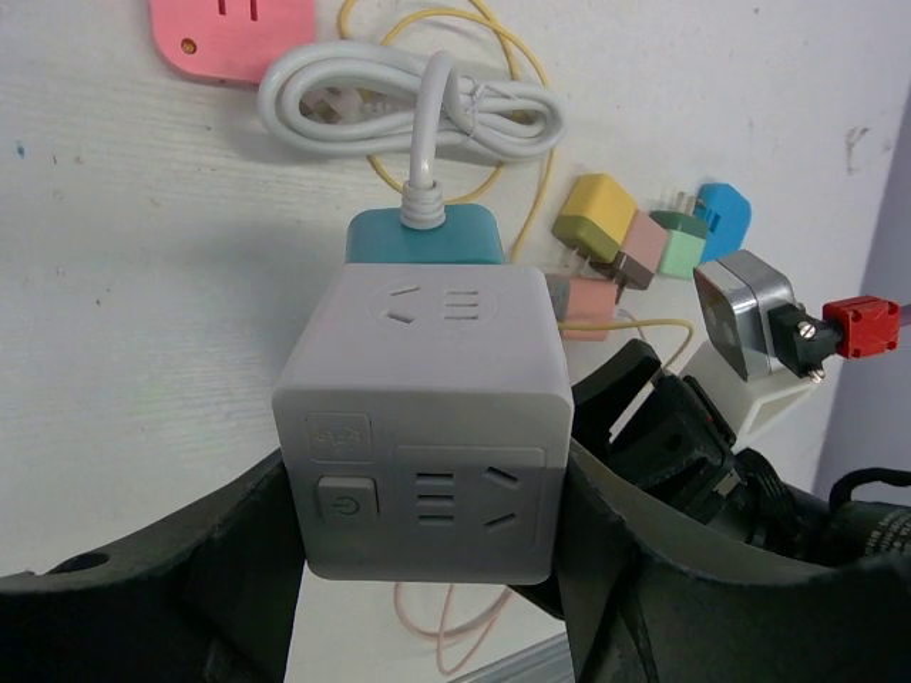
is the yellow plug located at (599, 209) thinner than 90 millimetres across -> yes
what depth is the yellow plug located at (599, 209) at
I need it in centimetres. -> ~34.8 centimetres
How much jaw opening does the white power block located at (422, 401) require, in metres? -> ~0.057 metres
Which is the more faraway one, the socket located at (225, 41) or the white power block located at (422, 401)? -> the socket
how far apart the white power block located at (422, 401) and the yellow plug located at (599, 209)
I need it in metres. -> ~0.277 metres
